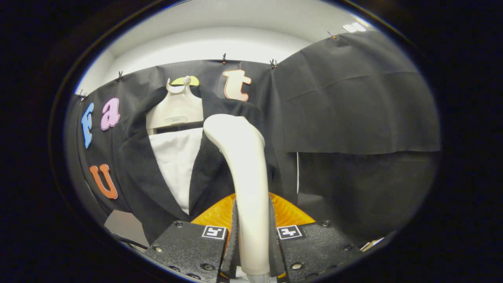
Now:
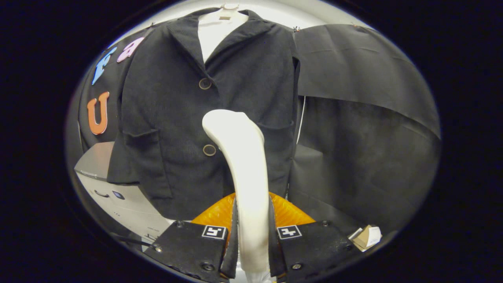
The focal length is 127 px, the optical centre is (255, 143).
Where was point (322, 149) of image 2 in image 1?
[322, 193]
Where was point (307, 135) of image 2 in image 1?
[306, 184]
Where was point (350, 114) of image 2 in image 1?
[344, 162]
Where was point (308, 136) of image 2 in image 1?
[307, 185]
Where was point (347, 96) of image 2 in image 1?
[338, 148]
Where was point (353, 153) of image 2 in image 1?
[351, 194]
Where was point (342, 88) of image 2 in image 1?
[332, 140]
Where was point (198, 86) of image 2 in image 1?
hidden
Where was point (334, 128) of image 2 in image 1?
[329, 176]
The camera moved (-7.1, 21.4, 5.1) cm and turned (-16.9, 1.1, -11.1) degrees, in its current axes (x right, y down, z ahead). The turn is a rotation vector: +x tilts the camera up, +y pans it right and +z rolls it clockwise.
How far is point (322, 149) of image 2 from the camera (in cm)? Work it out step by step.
In image 1: (322, 193)
Lens distortion: too large to triangulate
Depth by eye ≈ 76.7 cm
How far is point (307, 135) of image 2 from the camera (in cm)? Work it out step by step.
In image 1: (306, 184)
Lens distortion: too large to triangulate
Depth by eye ≈ 84.9 cm
